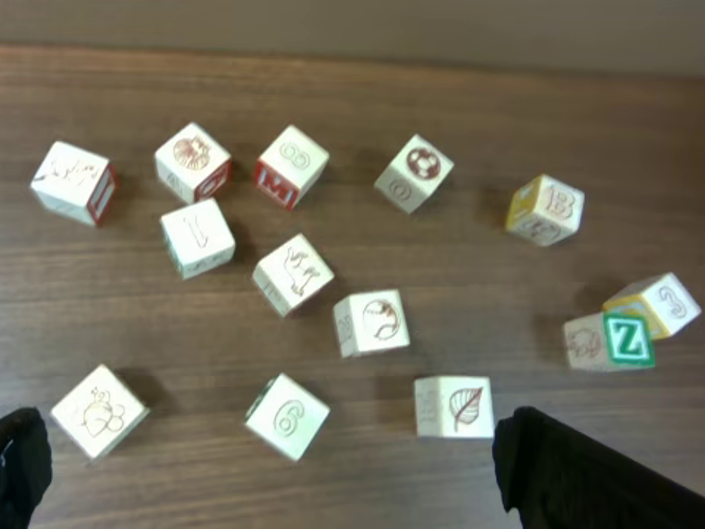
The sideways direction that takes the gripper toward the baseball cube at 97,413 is left.
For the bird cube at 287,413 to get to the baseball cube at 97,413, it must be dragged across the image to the left.
